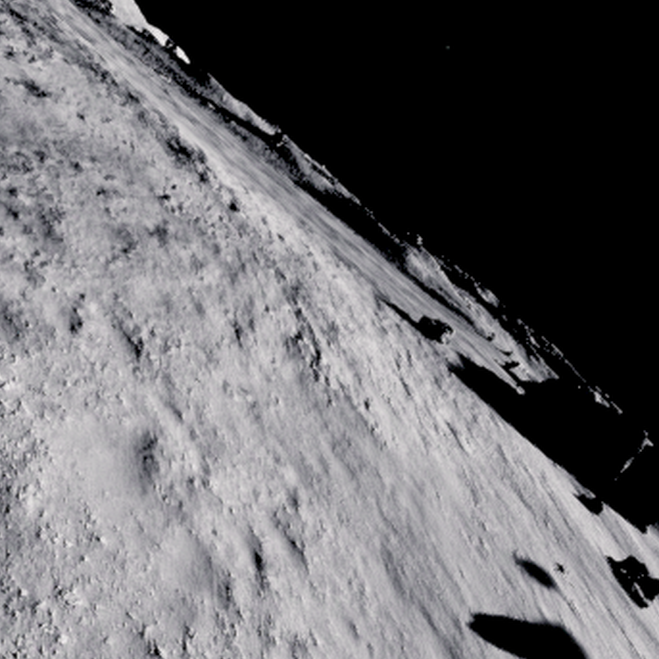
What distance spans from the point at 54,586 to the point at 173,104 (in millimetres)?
64824

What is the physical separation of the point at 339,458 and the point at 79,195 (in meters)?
7.64

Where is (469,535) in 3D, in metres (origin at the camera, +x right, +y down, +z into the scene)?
(3.99, 5.78, 17.03)

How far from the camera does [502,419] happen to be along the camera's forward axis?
37.7 metres

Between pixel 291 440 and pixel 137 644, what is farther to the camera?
pixel 291 440

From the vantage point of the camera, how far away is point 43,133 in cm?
1370

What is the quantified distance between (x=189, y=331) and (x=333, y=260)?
77.9 feet

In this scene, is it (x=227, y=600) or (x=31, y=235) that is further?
(x=31, y=235)

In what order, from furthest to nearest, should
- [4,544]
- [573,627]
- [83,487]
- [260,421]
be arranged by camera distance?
[573,627]
[260,421]
[83,487]
[4,544]

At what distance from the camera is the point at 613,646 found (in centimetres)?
2059

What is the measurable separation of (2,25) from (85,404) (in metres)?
15.0

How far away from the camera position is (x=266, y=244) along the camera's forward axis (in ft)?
74.9

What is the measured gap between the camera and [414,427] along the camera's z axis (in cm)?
2013

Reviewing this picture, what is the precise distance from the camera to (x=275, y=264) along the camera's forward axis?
70.2ft

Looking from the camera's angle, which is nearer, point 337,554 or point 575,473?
point 337,554

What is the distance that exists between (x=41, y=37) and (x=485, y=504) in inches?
843

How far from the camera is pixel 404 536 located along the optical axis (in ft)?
43.6

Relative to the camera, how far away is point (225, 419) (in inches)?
427

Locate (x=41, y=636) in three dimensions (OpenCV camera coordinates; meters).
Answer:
(-2.47, 2.67, 5.54)

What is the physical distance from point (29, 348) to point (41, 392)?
0.74 m

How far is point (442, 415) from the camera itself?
25159 millimetres

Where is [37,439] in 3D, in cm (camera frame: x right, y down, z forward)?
(-323, 122, 713)

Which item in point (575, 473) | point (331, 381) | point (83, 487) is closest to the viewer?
point (83, 487)
